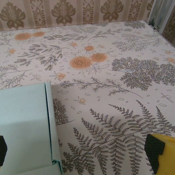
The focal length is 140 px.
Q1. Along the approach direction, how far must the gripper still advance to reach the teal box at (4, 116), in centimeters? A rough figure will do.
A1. Around 5 cm forward.

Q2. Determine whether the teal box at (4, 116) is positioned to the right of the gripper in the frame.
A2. No.

